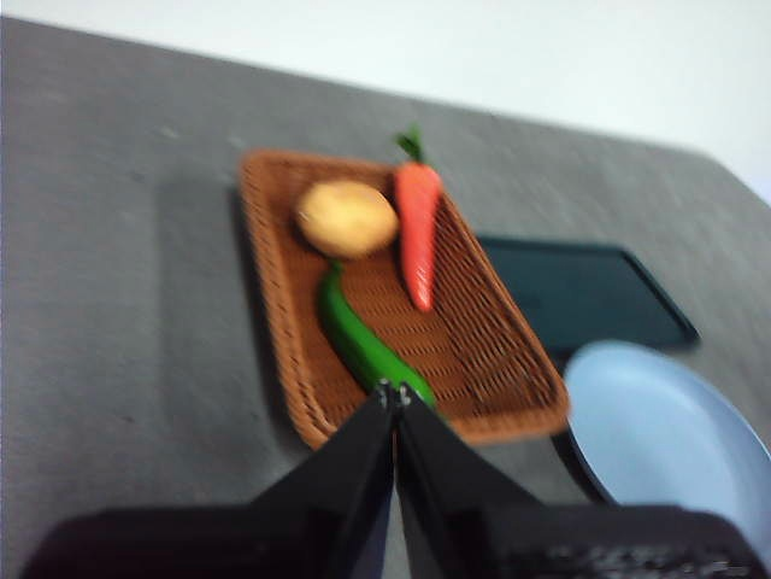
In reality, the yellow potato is 8 cm wide.
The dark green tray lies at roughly 57 cm from the camera.
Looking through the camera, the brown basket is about 41 cm away.
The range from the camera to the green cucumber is 36 cm.
